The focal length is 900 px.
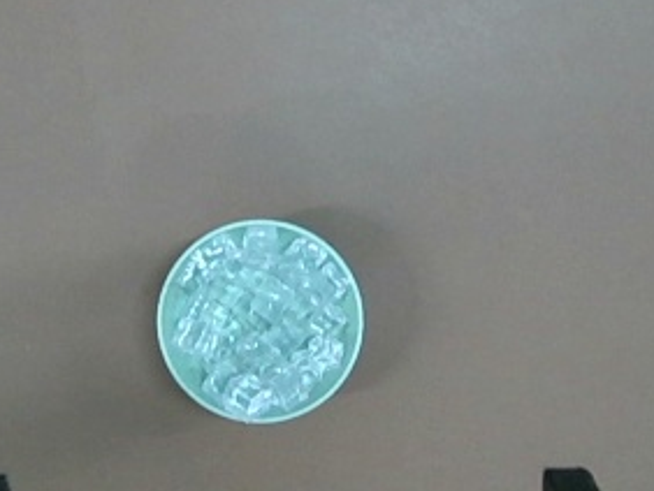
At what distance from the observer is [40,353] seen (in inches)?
25.61

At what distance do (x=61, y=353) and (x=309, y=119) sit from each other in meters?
0.243

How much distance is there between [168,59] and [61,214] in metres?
0.133

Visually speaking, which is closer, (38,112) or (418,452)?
(38,112)

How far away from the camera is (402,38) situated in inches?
24.37

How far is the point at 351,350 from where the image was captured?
601mm

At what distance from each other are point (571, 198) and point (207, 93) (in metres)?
0.268

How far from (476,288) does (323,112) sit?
16.6 centimetres

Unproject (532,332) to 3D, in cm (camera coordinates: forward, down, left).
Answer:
(65.2, 6.1, -14.8)

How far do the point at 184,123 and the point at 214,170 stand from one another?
39 mm

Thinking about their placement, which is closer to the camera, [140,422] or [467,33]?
[467,33]

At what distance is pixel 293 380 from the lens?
2.008 feet

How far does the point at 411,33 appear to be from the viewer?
61.8 cm

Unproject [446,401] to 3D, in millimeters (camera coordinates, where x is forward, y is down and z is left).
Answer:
(659, 111, -86)

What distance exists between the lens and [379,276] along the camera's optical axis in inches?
25.37

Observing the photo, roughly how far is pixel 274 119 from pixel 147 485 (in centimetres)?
28.0

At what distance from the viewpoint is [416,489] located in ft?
2.194

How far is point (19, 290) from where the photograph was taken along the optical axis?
2.112 ft

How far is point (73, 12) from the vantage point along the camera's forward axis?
2.015 ft

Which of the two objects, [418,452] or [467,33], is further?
[418,452]

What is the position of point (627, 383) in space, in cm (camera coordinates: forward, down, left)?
(65.8, 9.9, -21.8)
